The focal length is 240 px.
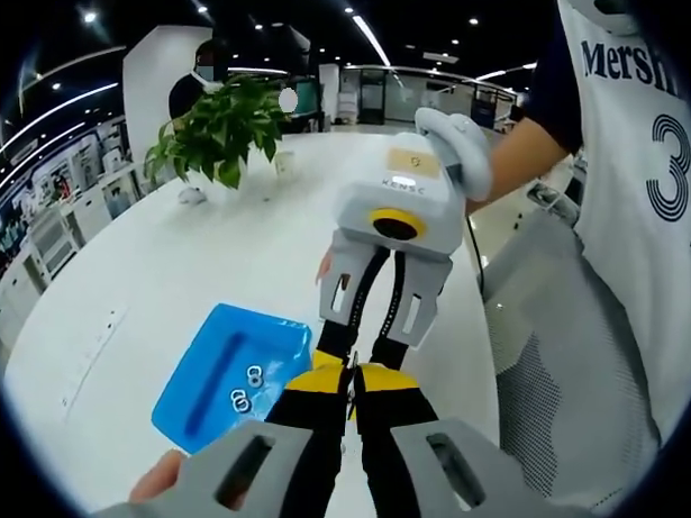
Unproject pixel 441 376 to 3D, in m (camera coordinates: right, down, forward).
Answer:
(0.108, 0.134, 0.230)

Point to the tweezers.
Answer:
(351, 381)

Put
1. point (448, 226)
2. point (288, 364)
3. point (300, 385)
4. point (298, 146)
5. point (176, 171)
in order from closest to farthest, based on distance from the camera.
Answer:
point (300, 385), point (448, 226), point (288, 364), point (176, 171), point (298, 146)

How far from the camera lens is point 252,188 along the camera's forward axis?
2.230 ft

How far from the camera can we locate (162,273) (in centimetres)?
36.7

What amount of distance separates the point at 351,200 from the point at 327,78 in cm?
704.2

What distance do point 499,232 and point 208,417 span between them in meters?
2.54

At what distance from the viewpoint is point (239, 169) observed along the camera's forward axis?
489 millimetres

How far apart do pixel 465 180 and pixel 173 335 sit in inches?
14.92

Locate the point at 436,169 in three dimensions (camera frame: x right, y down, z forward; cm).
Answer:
(4.3, -4.3, 10.1)

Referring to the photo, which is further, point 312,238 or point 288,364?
point 312,238

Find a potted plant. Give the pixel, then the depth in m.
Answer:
[216,127], 0.398 m

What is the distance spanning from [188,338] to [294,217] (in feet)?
1.13

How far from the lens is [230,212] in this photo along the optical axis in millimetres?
551

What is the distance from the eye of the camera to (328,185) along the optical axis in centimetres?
67.1

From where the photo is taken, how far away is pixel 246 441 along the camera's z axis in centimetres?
4.5

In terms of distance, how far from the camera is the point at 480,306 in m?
0.31

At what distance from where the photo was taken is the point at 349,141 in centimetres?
128.8

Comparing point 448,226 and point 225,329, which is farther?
point 225,329

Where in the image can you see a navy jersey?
(643, 179)
